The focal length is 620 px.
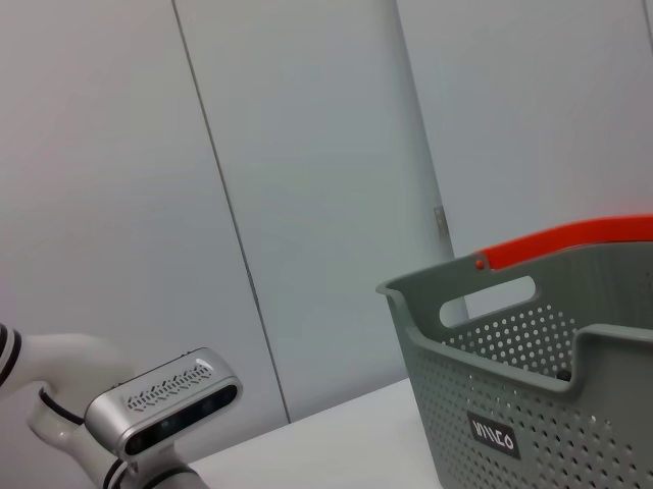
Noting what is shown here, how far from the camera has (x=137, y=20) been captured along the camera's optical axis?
79.2 centimetres

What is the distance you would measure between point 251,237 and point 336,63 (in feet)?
0.898

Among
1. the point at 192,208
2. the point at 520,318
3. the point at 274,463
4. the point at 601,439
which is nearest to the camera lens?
the point at 601,439

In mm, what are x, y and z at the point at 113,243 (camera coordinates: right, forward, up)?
(-280, 794, 3)

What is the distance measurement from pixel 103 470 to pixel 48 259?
15.44 inches

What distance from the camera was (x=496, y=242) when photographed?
0.821m

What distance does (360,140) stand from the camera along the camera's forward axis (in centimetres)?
89.0

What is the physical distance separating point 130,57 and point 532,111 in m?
0.498

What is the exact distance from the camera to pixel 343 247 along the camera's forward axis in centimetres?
88.9

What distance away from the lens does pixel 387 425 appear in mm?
737

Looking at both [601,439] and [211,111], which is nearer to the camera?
[601,439]

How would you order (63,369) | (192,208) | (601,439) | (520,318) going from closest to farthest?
(601,439) < (63,369) < (520,318) < (192,208)

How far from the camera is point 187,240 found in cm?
82.2

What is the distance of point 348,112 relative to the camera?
0.883m

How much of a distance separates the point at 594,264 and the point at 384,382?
0.386 metres

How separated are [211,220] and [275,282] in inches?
4.86

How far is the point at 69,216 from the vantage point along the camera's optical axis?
2.552 feet

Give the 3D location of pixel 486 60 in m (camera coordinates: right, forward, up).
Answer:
(0.185, 0.751, 0.224)

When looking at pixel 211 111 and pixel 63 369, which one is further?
pixel 211 111

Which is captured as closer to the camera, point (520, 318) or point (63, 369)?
point (63, 369)

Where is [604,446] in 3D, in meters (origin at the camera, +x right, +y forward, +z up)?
(0.141, 0.324, -0.104)

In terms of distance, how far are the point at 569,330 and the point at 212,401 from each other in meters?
0.380

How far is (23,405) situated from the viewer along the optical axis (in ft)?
2.529
